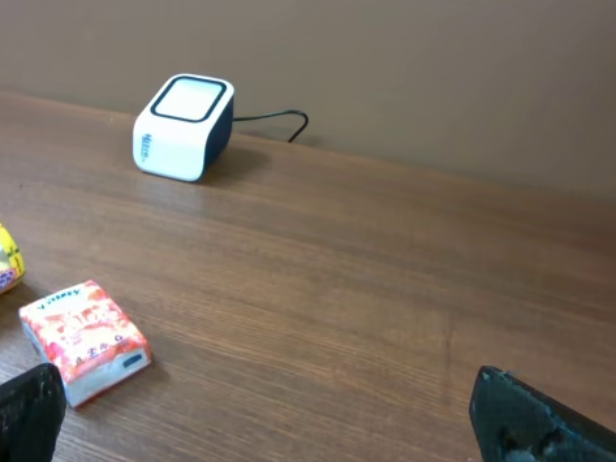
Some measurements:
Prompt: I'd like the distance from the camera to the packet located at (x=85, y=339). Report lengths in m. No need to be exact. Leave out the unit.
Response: 0.24

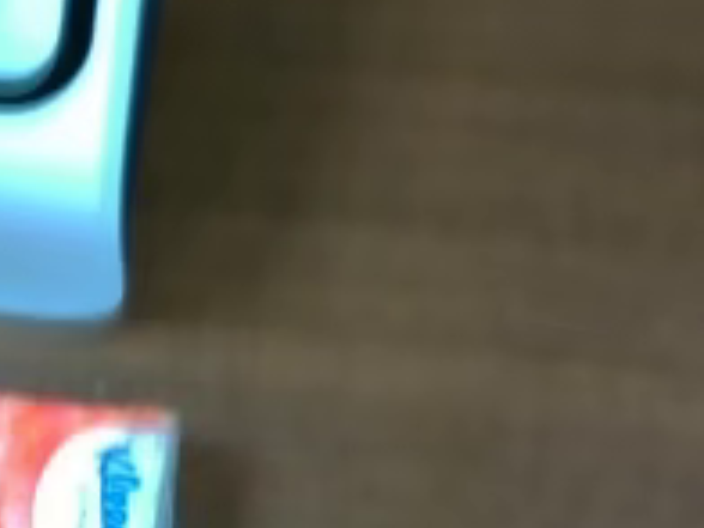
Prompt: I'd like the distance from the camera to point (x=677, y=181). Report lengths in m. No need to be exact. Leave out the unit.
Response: 0.29

